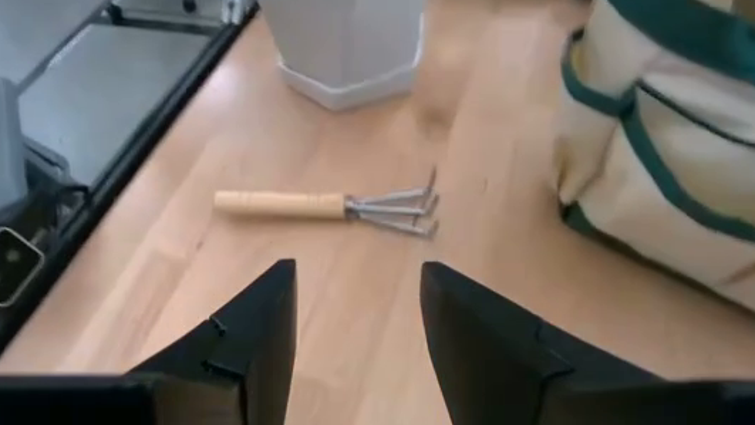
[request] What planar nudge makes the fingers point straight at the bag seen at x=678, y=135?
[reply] right by 14.5cm, up by 1.4cm
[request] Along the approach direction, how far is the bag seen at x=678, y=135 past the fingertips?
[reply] 10.1cm
